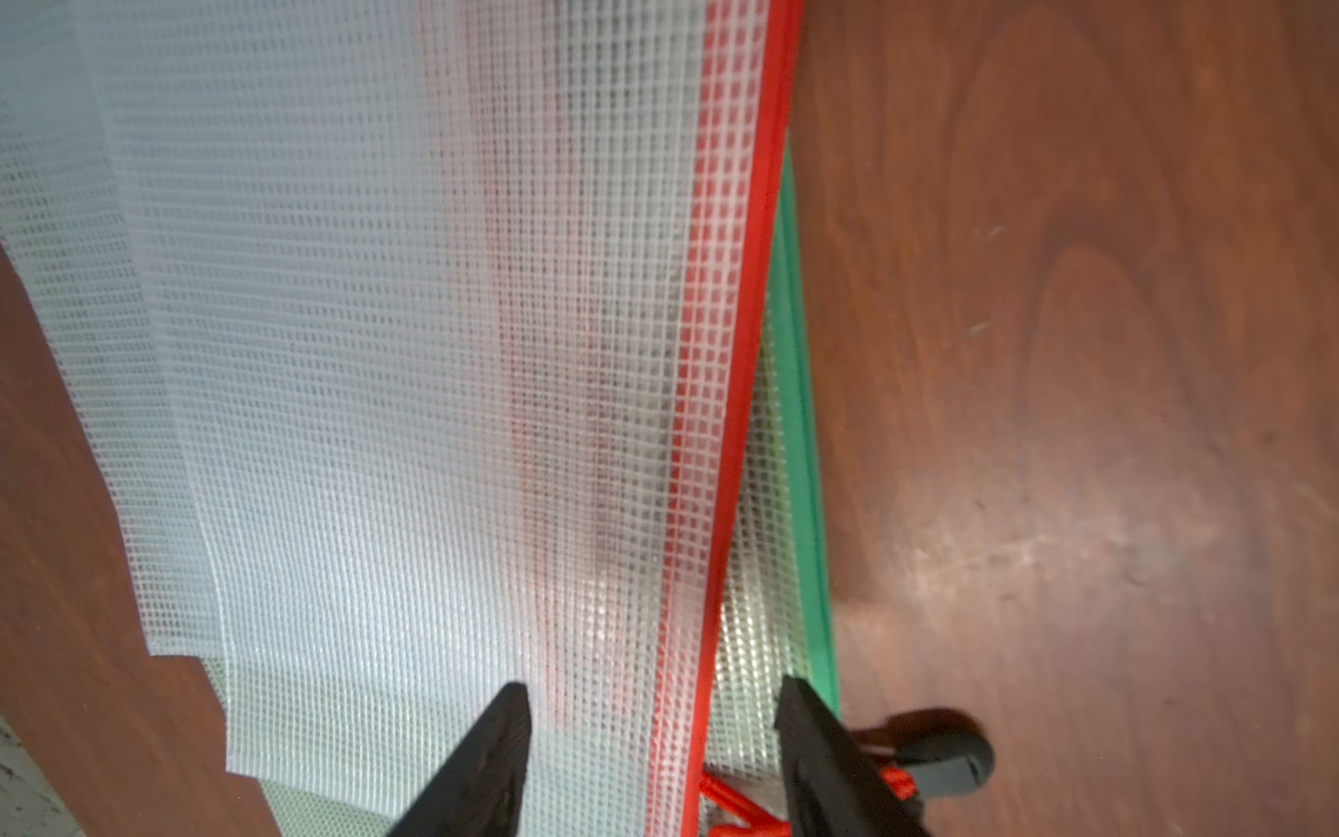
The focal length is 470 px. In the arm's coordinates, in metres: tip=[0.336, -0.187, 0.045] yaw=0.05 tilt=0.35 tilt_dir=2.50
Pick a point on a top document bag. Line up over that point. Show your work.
Top document bag: at (363, 362)
Going straight down, the gripper lands at: (691, 606)
Error right in the image ≈ -0.090 m
Error up in the image ≈ 0.057 m
Image right, in the arm's axes = (cos(yaw), sin(yaw)) = (cos(0.05), sin(0.05)) = (0.999, 0.050)
Image up, in the arm's axes = (-sin(yaw), cos(yaw)) = (-0.050, 0.999)
Move = error right × image right + error up × image up = -0.090 × (0.999, 0.050) + 0.057 × (-0.050, 0.999) = (-0.093, 0.052) m
Target = tip + move = (0.336, -0.187) + (-0.093, 0.052) = (0.243, -0.135) m
Distance to move = √((-0.093)² + 0.052²) = 0.107 m
Already lined up (within 0.02 m)? 0.107 ≥ 0.02, so no
